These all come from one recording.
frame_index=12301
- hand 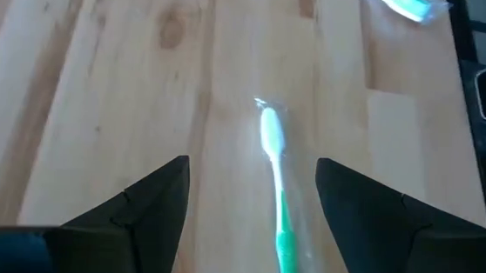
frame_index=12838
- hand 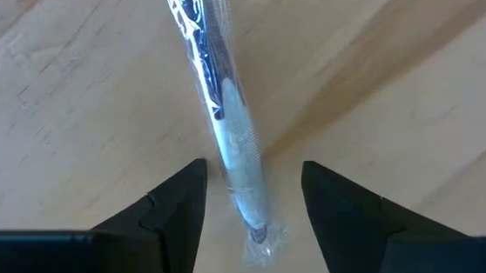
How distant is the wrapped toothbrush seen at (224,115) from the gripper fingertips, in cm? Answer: 2.6 cm
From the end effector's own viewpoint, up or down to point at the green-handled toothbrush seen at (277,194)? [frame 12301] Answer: Down
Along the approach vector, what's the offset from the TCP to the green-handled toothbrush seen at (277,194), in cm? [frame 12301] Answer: 6.1 cm
